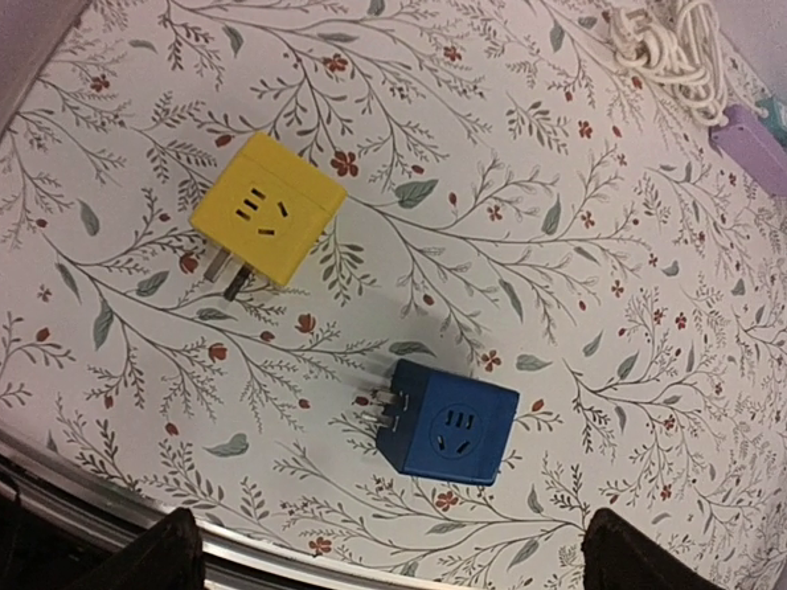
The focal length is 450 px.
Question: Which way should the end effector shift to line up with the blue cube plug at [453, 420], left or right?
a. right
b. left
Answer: a. right

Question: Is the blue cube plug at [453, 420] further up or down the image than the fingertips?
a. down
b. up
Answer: b. up

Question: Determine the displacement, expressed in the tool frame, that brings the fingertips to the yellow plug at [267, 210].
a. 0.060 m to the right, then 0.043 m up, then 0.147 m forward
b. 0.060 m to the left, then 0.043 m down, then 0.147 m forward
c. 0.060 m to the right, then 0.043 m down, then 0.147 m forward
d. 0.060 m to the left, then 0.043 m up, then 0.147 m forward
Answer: d. 0.060 m to the left, then 0.043 m up, then 0.147 m forward

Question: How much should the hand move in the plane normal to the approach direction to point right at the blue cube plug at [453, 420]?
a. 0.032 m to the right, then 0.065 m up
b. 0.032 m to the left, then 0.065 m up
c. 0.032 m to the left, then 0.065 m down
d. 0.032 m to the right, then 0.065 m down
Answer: d. 0.032 m to the right, then 0.065 m down

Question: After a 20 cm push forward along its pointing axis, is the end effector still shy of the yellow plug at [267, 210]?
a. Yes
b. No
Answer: b. No

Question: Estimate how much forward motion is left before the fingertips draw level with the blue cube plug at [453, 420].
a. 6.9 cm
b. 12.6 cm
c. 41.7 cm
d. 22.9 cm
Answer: b. 12.6 cm

